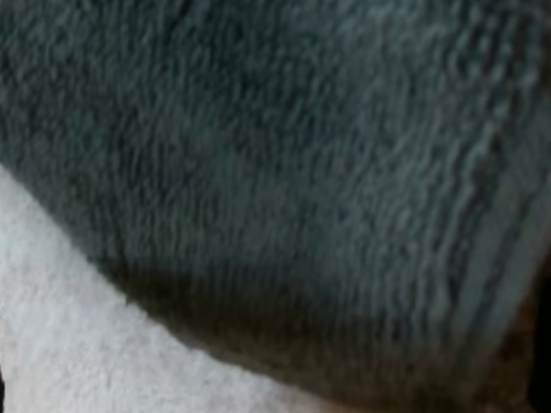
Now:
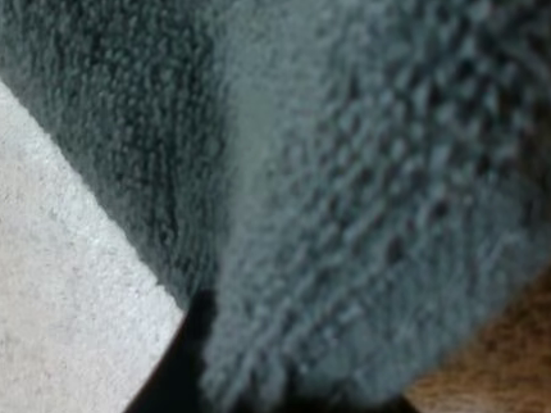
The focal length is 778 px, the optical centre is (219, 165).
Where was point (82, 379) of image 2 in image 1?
out of view
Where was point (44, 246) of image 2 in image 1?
out of view
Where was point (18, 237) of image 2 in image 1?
out of view
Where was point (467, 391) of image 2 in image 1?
out of view
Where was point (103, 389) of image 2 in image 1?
out of view
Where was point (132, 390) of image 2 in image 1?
out of view
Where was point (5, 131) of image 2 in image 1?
out of view
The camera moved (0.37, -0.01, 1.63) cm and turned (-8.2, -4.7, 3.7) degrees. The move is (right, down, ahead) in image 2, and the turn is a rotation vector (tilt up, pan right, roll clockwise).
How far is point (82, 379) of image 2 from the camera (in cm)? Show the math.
In image 1: out of view, so can't triangulate
Estimated depth ≈ 21.9 cm
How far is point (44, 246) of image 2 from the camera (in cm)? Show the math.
In image 1: out of view, so can't triangulate
Estimated depth ≈ 22.2 cm
